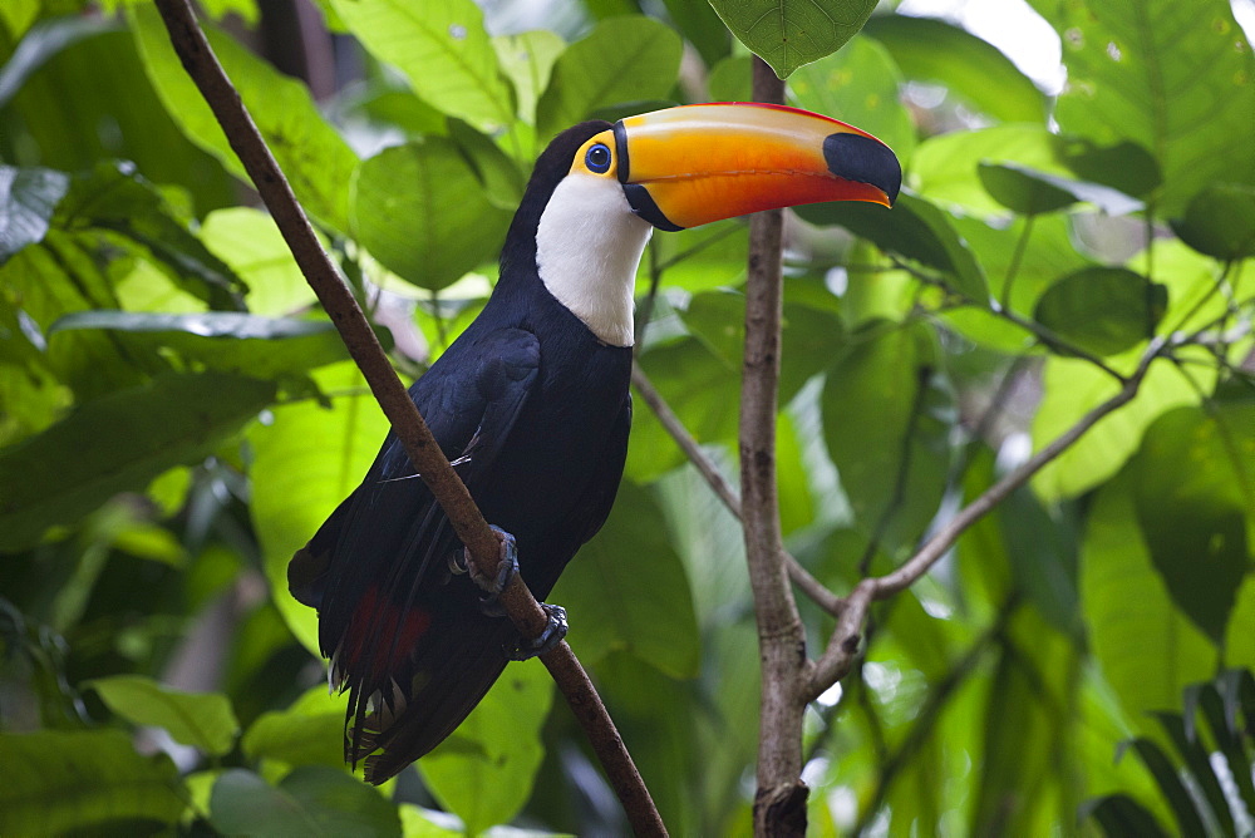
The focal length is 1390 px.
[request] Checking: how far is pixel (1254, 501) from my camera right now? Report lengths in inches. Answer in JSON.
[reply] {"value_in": 48}
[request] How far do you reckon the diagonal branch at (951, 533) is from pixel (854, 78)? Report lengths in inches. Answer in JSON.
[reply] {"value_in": 15}
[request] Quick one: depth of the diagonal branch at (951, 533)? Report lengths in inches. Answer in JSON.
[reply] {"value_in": 45}
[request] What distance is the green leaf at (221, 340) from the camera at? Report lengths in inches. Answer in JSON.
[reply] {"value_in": 39}
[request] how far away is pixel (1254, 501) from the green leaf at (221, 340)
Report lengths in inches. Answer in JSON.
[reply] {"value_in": 35}
